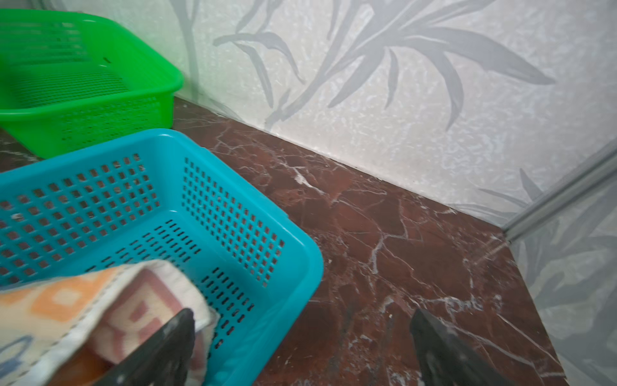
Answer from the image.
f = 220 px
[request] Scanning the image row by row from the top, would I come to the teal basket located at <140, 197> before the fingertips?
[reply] Yes.
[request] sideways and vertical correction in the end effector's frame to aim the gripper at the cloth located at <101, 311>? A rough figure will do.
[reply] Left by 123 millimeters, down by 35 millimeters.
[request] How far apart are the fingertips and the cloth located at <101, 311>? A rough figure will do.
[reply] Roughly 132 millimeters.
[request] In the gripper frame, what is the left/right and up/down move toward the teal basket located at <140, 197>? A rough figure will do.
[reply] Left by 205 millimeters, down by 43 millimeters.
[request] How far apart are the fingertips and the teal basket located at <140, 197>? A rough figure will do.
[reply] Roughly 284 millimeters.
